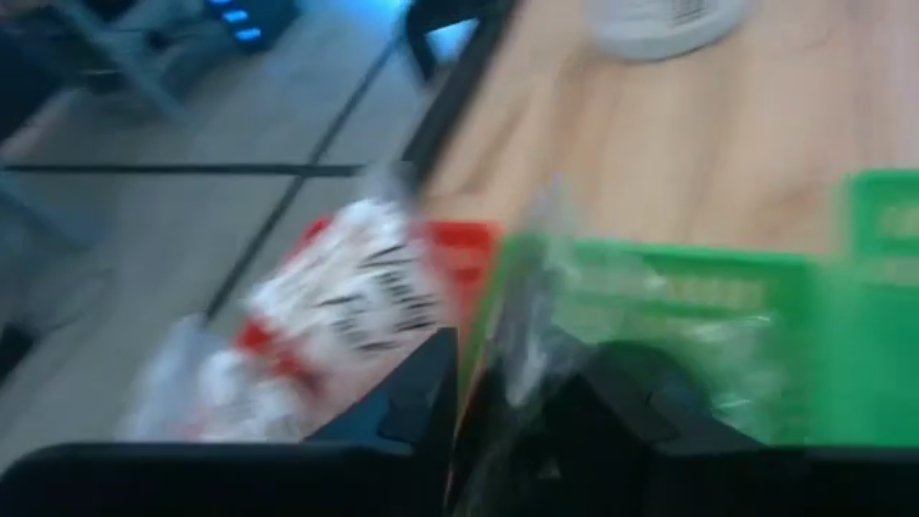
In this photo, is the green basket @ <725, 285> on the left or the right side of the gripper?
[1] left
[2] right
2
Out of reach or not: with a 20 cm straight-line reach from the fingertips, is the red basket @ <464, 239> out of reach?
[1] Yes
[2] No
2
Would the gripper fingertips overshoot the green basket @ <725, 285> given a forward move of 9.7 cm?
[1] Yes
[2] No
1
